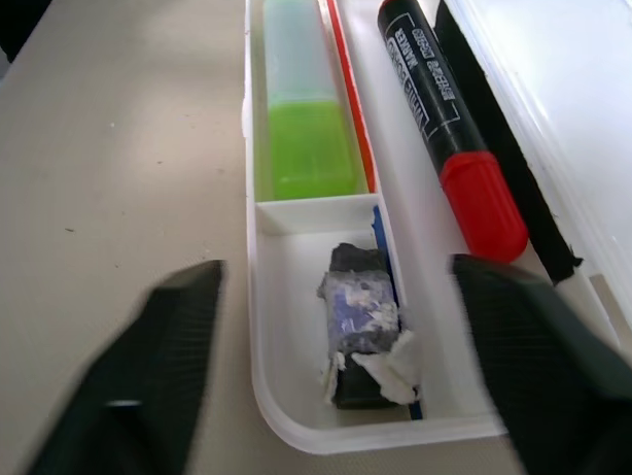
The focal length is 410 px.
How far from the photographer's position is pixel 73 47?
7.15 inches

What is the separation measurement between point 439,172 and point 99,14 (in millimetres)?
182

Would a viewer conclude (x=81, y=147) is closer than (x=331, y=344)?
No

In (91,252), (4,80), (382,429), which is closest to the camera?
(382,429)

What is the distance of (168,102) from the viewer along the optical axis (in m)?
0.163

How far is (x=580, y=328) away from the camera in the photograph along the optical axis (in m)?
0.067

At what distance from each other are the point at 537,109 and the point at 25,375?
0.564 ft

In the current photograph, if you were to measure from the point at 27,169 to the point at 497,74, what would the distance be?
17.3 cm

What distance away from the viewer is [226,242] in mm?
129

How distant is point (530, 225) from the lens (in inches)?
5.03

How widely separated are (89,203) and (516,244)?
0.136 m

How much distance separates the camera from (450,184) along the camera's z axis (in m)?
0.131

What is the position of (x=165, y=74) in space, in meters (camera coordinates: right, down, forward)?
(-0.065, -0.070, 0.172)

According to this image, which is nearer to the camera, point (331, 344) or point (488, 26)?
point (331, 344)

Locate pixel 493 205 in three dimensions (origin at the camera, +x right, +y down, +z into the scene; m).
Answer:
(0.052, -0.009, 0.120)

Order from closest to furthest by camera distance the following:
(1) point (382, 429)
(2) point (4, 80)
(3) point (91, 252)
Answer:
(1) point (382, 429) < (3) point (91, 252) < (2) point (4, 80)

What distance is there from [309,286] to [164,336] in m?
0.058

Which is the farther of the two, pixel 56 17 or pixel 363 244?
pixel 56 17

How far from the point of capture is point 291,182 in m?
0.127

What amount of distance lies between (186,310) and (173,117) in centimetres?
10.5

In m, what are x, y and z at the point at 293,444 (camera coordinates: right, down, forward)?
(-0.005, 0.047, 0.091)

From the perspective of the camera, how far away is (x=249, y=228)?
12.2 cm

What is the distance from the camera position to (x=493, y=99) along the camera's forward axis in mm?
144
